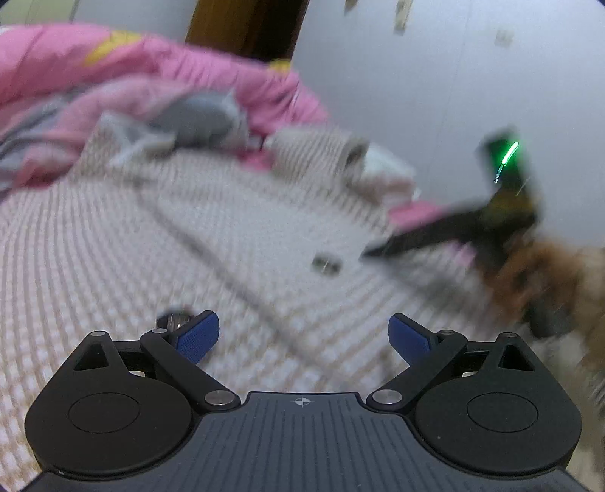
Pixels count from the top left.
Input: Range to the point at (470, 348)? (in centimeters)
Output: about 8.1 centimeters
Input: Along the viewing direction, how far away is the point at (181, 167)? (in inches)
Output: about 15.0 inches
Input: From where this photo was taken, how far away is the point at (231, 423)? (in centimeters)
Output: about 5.3 centimeters
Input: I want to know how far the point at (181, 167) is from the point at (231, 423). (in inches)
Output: about 15.7 inches
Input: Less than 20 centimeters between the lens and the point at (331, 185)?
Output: no
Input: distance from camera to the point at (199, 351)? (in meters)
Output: about 0.111 meters
